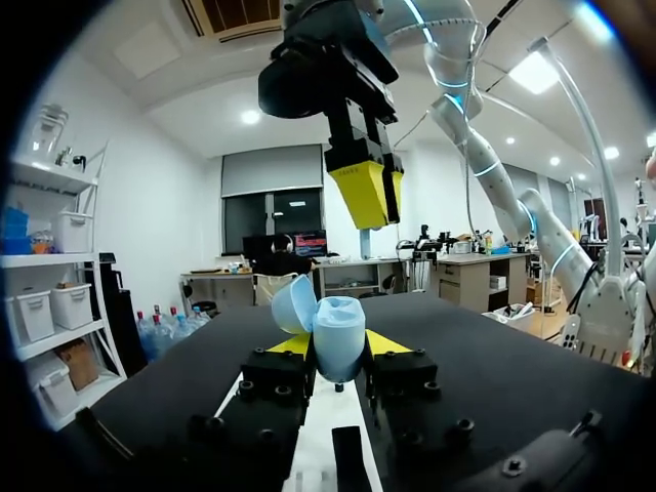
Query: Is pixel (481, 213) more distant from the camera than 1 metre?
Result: yes
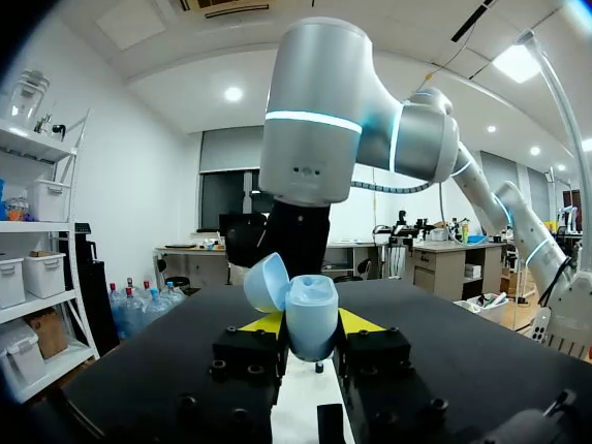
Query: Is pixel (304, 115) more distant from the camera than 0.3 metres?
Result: no
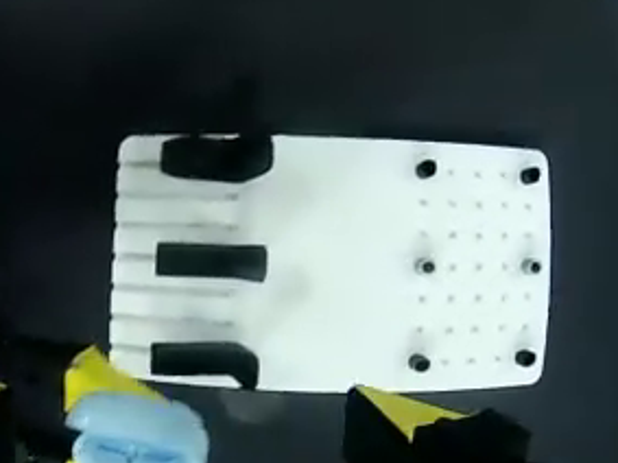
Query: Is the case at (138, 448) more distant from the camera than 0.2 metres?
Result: no
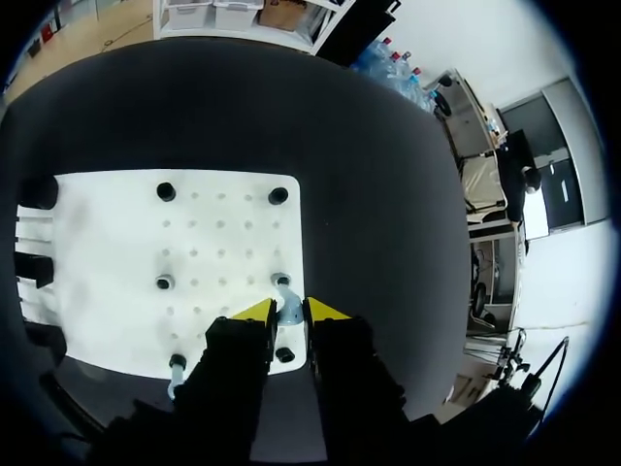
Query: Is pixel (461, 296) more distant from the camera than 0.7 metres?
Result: no
